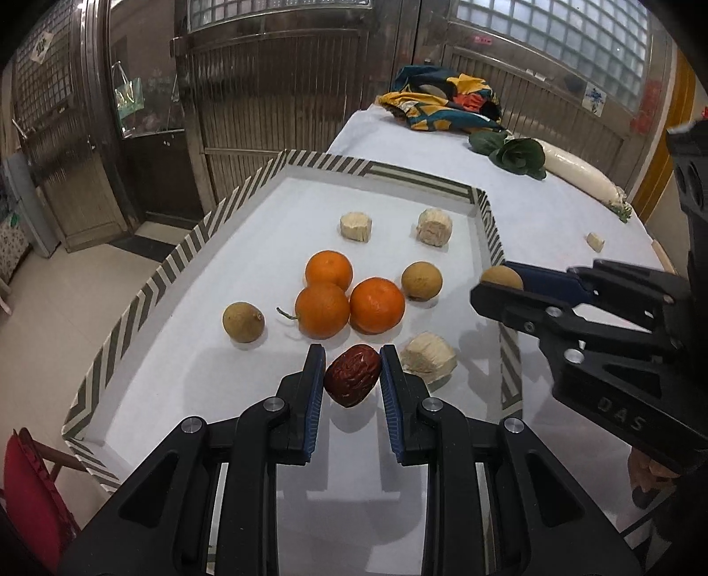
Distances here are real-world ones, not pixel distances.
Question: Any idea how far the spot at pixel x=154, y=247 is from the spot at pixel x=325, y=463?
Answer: approx 166.2 centimeters

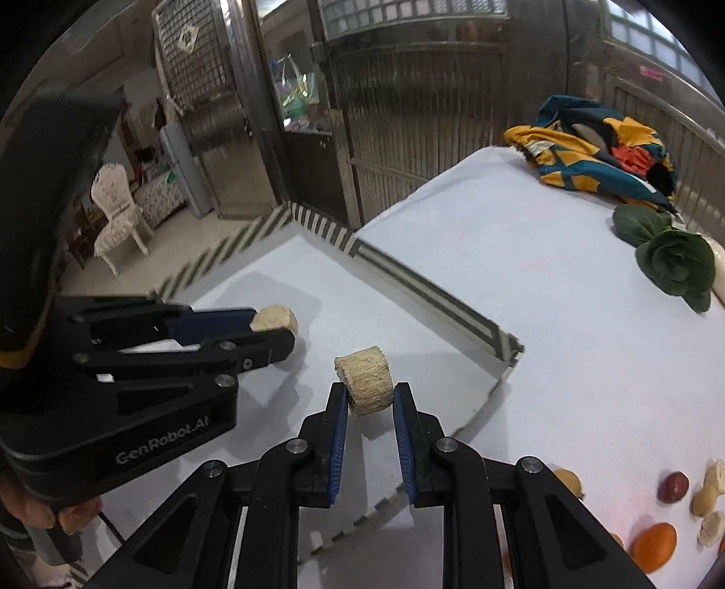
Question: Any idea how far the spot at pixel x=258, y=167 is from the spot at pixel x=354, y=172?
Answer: approx 91.7 centimeters

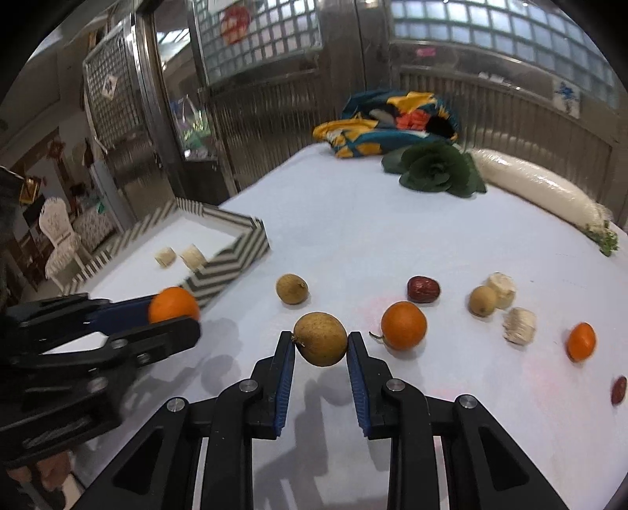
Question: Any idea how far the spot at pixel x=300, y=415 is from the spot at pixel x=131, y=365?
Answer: approx 10.2 centimeters

